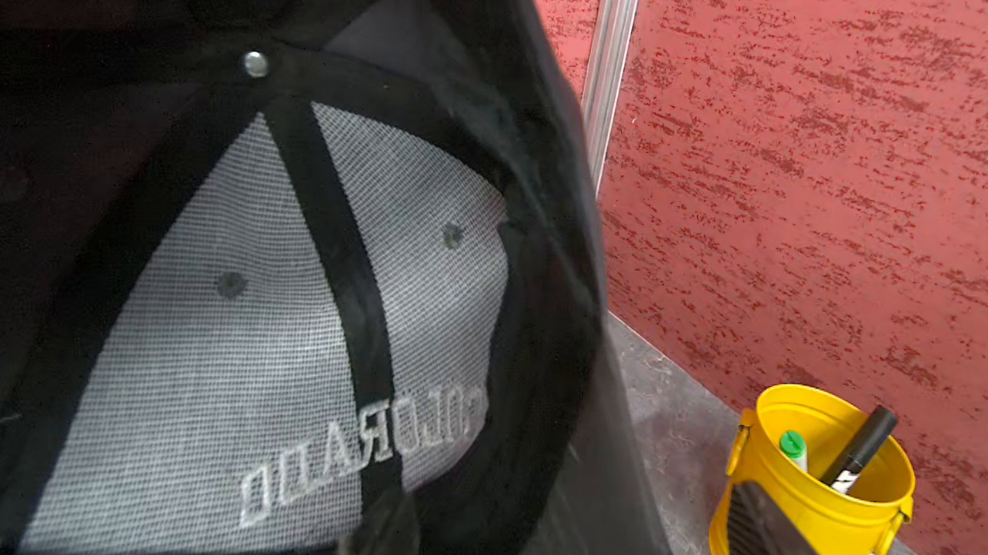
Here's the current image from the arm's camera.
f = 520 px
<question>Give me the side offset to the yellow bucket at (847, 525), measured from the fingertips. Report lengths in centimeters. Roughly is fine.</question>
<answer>Should be 16 cm right.</answer>
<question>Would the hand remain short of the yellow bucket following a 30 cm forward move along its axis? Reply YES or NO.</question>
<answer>NO.</answer>
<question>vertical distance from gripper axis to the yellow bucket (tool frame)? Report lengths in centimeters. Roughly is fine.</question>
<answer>Approximately 20 cm down.</answer>
